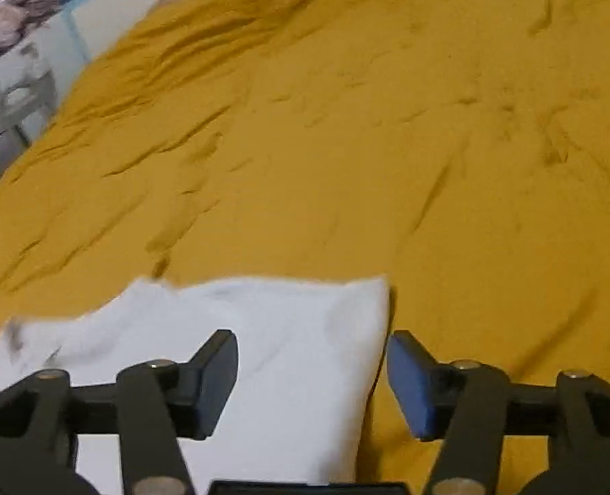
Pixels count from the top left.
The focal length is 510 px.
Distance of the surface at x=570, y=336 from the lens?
20.7 centimetres
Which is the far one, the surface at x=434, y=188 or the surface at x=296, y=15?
the surface at x=296, y=15
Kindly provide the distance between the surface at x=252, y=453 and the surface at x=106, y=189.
64.6 centimetres
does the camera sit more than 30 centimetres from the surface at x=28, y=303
yes
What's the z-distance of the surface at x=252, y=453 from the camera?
23.9 centimetres
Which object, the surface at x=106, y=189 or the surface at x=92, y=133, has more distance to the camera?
the surface at x=92, y=133
